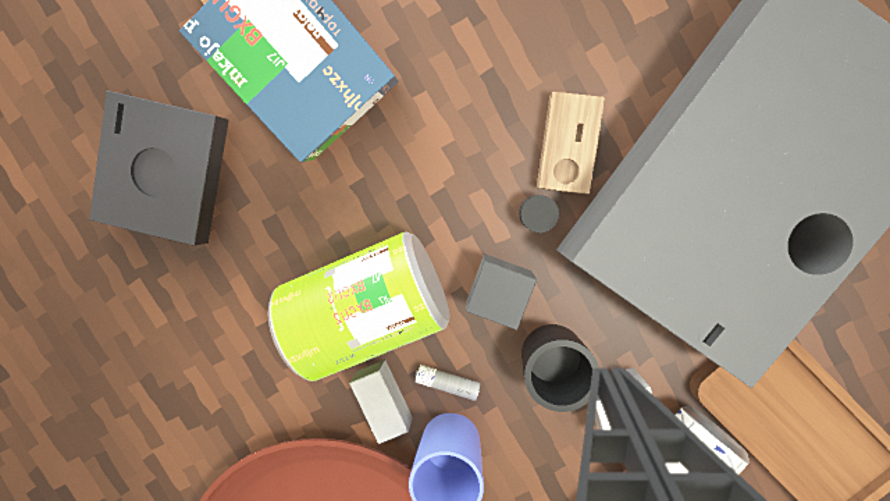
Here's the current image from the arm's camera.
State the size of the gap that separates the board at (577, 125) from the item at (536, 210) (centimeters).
0.5
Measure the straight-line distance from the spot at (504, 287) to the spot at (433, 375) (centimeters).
9.6
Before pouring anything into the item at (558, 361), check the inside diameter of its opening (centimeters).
4.3
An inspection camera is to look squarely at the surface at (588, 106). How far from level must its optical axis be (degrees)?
90
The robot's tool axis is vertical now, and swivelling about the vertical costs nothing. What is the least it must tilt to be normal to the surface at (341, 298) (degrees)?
23
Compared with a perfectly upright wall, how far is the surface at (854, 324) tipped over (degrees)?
90
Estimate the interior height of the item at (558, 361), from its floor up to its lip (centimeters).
4.0
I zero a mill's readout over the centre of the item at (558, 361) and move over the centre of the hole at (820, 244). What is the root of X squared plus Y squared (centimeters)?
17.8
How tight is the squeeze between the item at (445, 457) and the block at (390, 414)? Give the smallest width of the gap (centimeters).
1.2
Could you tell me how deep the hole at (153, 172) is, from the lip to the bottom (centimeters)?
0.3
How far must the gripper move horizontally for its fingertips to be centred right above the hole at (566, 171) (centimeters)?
6.5
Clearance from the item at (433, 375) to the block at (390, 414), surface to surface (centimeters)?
1.7
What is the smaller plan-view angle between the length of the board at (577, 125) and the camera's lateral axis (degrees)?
83
